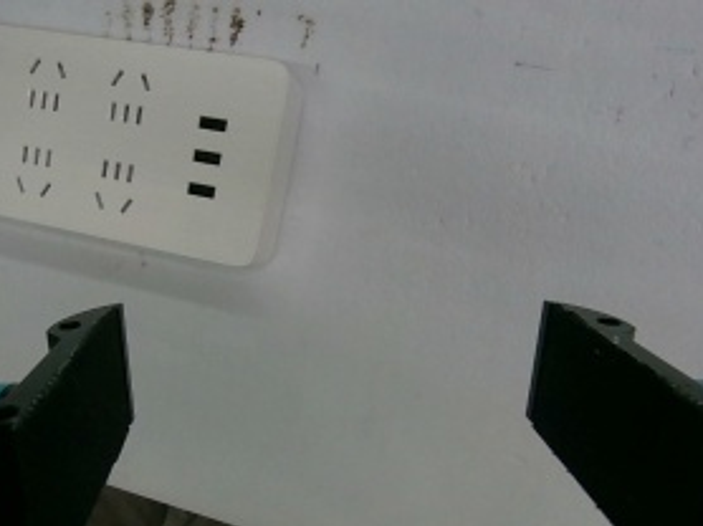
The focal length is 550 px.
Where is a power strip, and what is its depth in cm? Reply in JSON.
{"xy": [110, 140], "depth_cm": 24.1}
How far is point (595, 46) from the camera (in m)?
0.218
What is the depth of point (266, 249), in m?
0.246
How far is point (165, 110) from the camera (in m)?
0.233
